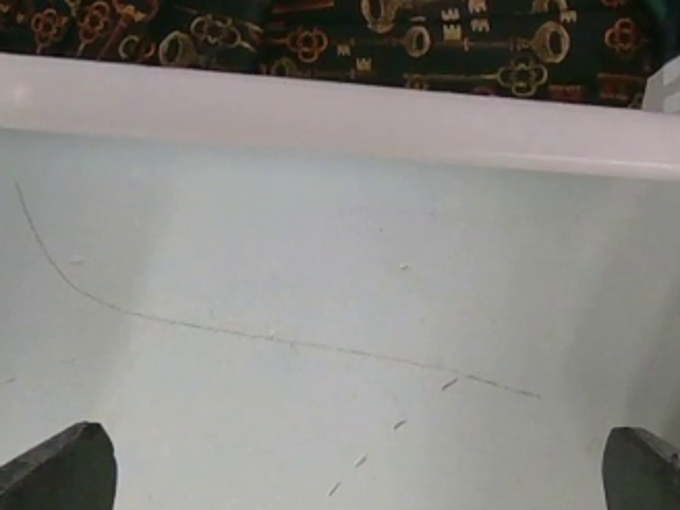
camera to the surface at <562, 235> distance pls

Approximately 28.0 cm.

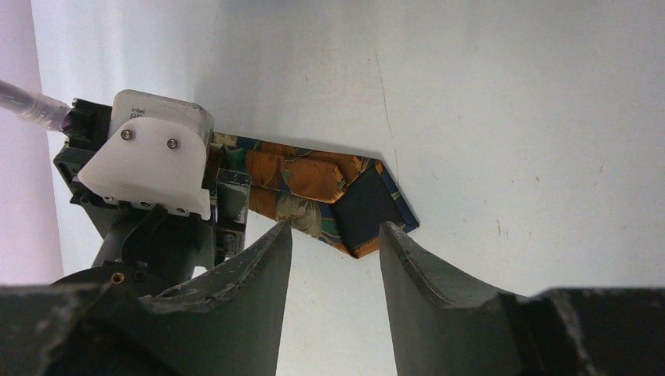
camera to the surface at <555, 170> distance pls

Approximately 19.6 cm.

